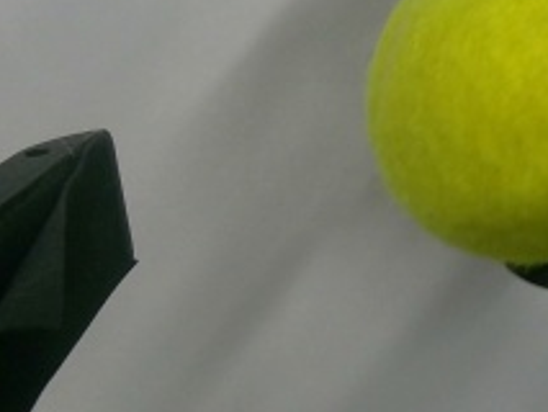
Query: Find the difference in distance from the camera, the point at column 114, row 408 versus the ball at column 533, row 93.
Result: 0.115 m.
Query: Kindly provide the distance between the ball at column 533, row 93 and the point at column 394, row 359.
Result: 0.132 m.
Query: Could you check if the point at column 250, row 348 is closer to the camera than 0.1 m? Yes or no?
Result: No.
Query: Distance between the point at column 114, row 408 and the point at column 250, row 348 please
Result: 0.049 m.
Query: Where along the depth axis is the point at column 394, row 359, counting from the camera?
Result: 0.196 m.
